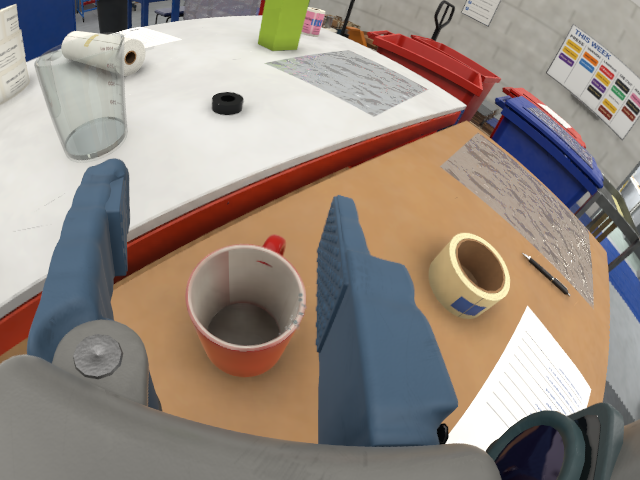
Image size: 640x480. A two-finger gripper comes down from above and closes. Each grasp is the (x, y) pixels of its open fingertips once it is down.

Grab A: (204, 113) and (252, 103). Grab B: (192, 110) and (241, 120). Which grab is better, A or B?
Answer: A

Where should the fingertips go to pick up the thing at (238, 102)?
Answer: [[205, 105], [248, 107]]

